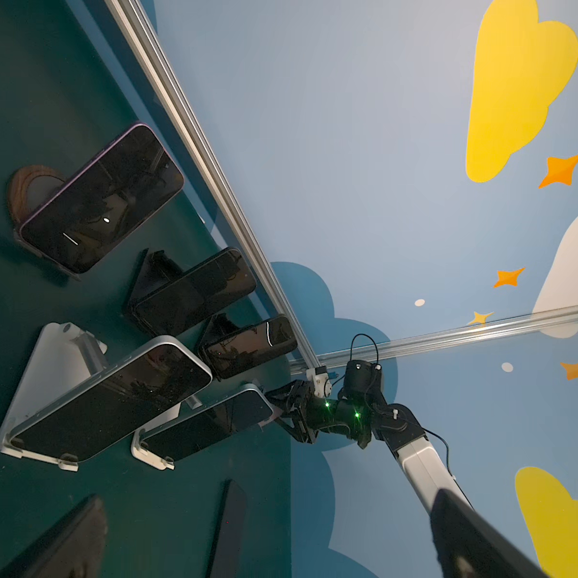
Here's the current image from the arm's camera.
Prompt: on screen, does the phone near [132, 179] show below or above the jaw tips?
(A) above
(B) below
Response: A

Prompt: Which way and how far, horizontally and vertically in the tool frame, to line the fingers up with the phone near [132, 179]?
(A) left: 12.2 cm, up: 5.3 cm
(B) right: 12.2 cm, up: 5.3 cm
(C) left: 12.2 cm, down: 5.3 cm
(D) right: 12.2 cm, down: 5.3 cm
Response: A

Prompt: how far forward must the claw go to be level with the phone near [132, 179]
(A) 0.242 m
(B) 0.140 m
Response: A

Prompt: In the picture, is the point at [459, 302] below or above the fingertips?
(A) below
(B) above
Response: B

